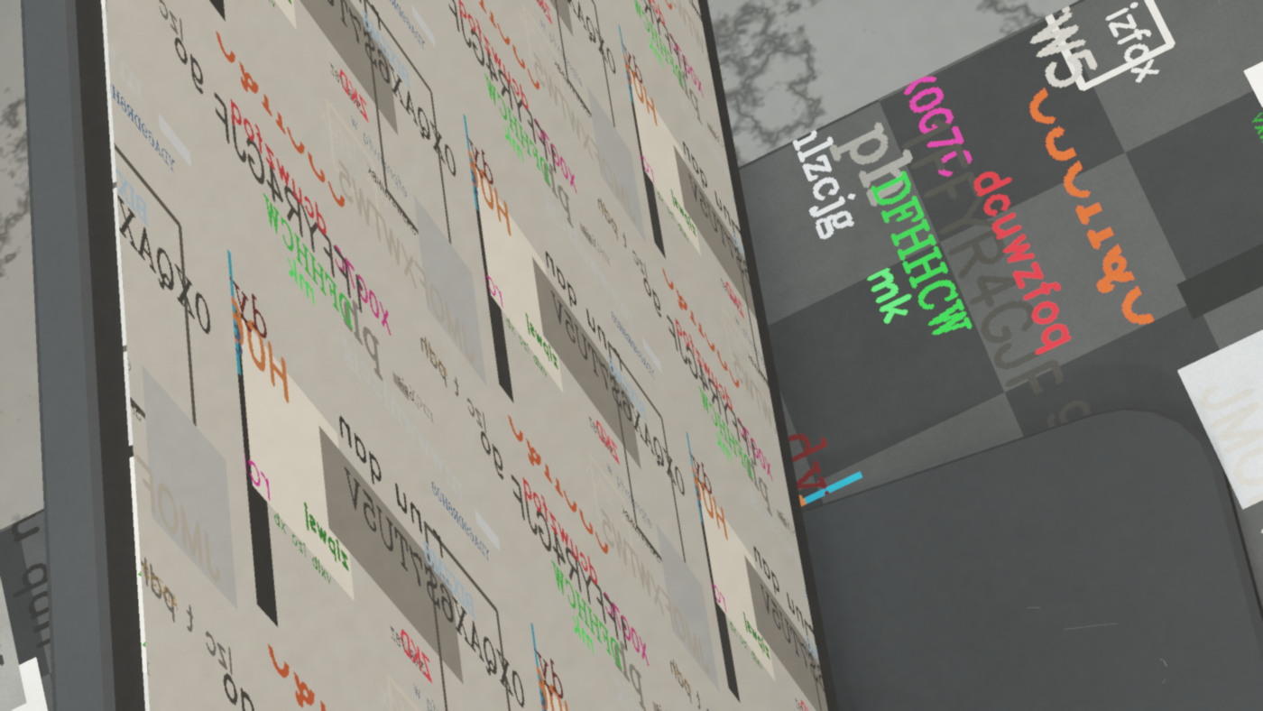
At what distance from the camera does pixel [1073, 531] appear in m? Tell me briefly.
The camera sees pixel [1073, 531] at a depth of 0.923 m.
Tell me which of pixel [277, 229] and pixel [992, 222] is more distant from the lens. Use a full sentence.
As for pixel [277, 229] and pixel [992, 222], the farther away is pixel [992, 222].
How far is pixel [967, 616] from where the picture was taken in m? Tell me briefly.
Along the camera's viewing axis, pixel [967, 616] is 0.921 m out.
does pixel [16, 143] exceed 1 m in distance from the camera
yes
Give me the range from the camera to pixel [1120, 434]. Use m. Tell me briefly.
The photo places pixel [1120, 434] at a depth of 0.932 m.
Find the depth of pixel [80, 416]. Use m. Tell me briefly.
Looking through the camera, pixel [80, 416] is about 0.497 m away.
